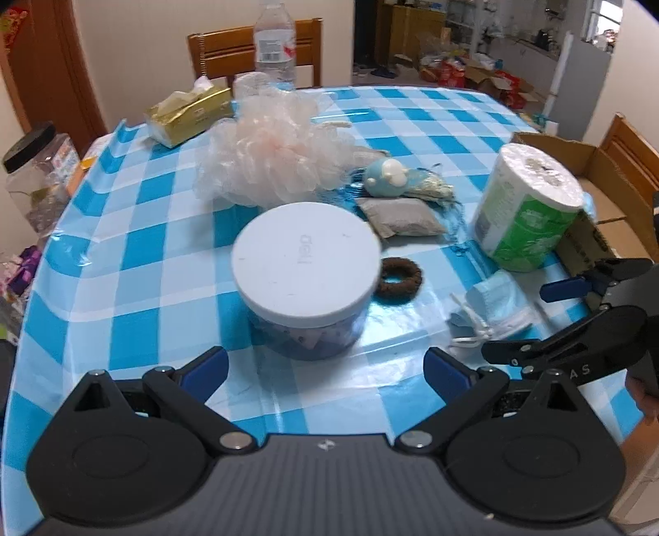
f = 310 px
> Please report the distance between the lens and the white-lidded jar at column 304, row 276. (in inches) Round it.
7 inches
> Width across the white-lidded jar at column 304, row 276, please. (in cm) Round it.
9 centimeters
